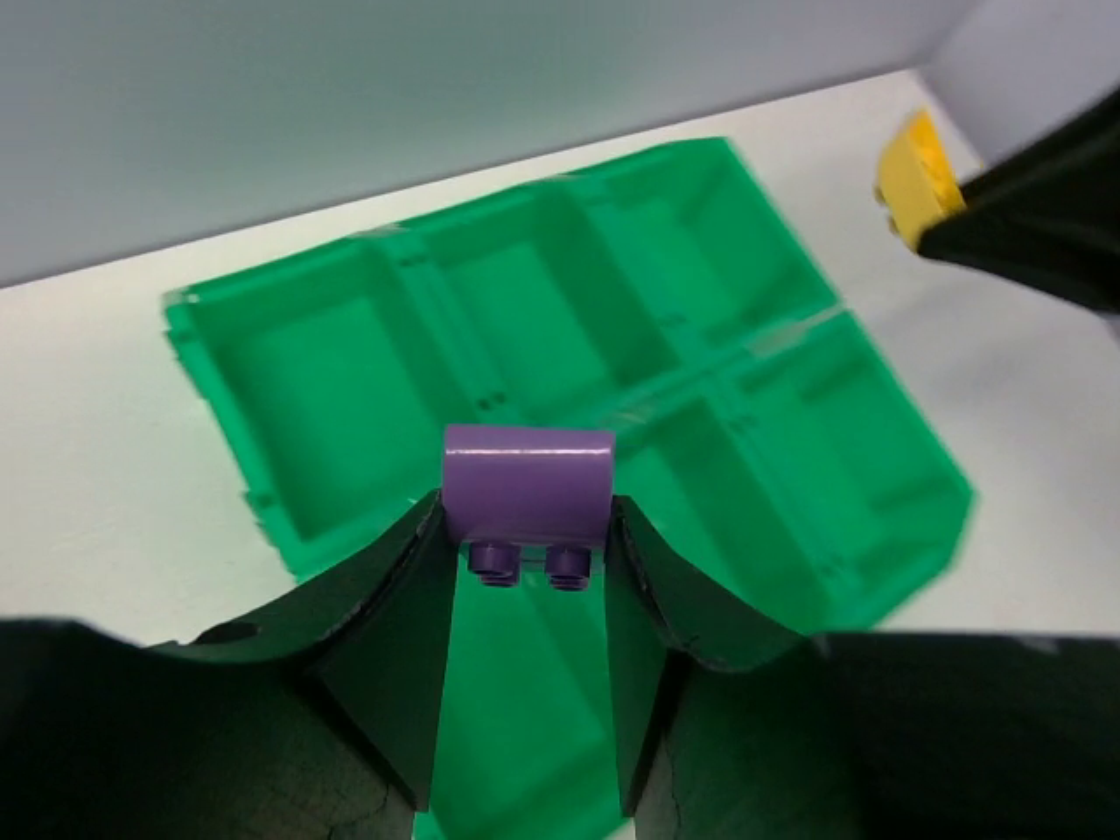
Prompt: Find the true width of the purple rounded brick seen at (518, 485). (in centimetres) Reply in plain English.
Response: I'd say 3.1 centimetres.

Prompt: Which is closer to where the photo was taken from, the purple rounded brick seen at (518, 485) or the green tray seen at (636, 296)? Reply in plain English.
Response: Should be the purple rounded brick.

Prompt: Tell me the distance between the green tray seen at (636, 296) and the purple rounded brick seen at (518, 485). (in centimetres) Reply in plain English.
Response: The distance is about 29.1 centimetres.

